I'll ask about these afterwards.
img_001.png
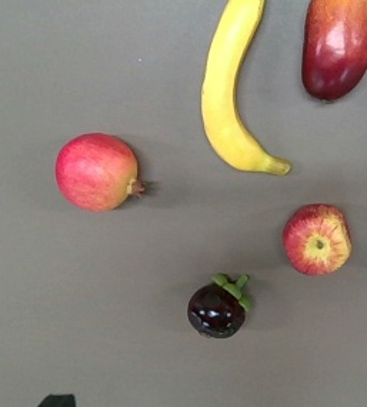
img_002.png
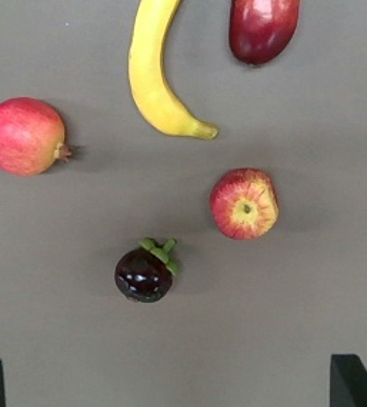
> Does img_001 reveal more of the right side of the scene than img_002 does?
No
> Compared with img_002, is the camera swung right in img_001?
No
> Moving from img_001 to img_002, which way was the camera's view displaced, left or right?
Right
